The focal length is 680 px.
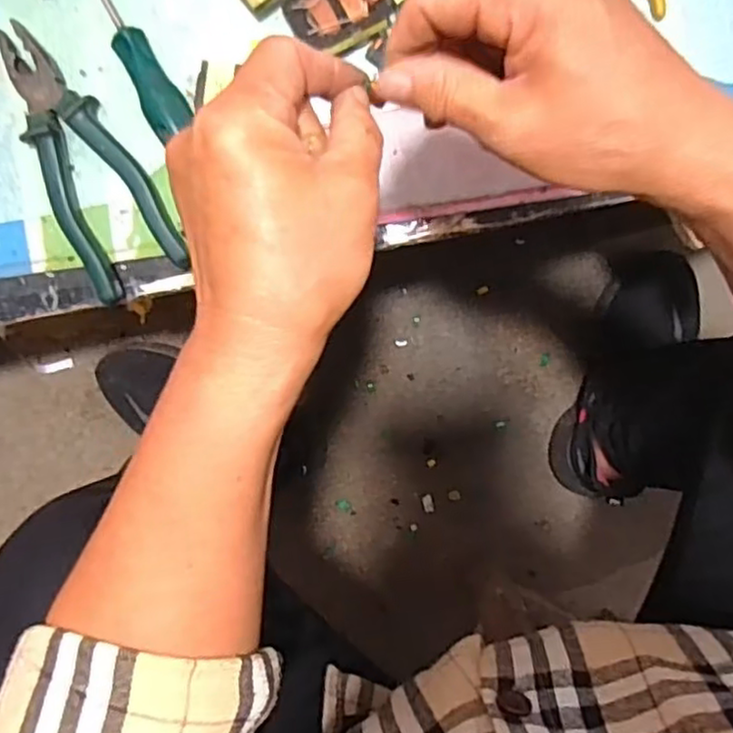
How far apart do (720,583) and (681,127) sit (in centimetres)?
27.7

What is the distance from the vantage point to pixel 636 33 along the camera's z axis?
224 millimetres

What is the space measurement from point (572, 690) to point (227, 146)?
24.5 centimetres

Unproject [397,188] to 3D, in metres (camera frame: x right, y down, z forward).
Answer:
(0.021, -0.123, 0.459)

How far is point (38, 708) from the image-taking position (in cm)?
24.4

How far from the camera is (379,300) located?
2.456 ft

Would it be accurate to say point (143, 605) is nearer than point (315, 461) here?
Yes

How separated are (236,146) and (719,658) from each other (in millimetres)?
268

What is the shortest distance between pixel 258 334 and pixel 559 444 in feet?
1.93

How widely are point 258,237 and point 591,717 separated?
8.57 inches

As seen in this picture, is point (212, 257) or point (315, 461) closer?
point (212, 257)

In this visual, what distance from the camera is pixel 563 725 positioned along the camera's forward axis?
0.27 meters

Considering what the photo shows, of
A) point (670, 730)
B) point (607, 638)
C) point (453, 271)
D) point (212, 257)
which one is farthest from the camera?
point (453, 271)

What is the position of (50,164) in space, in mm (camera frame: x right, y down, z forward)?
(-218, -139, 447)

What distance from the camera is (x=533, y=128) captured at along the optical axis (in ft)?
0.77

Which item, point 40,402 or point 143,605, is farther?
point 40,402

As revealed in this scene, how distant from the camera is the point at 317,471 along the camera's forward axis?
30.24 inches

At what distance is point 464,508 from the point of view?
2.554 ft

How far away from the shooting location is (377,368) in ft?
2.49

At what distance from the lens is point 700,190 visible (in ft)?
0.77

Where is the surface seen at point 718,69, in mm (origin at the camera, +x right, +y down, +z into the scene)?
(224, -191, 435)

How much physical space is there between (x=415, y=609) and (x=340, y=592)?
0.08 meters

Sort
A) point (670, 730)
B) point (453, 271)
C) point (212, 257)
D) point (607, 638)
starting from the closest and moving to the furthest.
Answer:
1. point (212, 257)
2. point (670, 730)
3. point (607, 638)
4. point (453, 271)
